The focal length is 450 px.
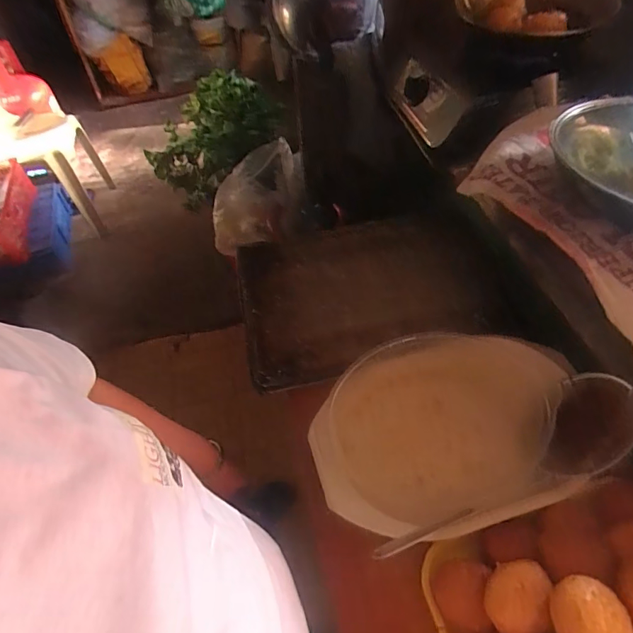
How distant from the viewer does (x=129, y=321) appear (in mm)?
2273

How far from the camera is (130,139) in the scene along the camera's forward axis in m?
2.528

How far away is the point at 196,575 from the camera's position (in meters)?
0.280

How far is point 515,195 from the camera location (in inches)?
24.13

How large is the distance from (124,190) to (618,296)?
7.129 ft

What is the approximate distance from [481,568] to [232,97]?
185.6 cm

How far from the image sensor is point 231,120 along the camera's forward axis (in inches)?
73.14

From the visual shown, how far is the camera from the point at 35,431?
0.771ft

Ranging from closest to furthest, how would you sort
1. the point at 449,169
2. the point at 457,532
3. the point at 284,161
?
the point at 457,532, the point at 449,169, the point at 284,161

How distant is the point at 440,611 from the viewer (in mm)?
487

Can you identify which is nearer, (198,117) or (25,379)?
(25,379)

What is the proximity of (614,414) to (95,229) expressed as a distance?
214.9cm

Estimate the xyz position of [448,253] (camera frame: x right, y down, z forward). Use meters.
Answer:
(0.244, -0.116, 0.835)

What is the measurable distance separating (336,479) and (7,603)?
1.335 feet

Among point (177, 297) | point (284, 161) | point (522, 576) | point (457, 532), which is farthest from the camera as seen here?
point (177, 297)

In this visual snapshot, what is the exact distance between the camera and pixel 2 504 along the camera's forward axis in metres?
0.205

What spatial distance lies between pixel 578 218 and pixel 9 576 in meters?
0.665

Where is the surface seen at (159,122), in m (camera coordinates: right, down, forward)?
(-0.878, -1.089, 2.528)

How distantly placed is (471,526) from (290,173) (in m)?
1.243

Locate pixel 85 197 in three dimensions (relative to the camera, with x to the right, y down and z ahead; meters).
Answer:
(-1.019, -0.526, 1.990)

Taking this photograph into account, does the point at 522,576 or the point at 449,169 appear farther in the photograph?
the point at 449,169

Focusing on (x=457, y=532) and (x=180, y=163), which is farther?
(x=180, y=163)

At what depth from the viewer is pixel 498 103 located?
2.589ft
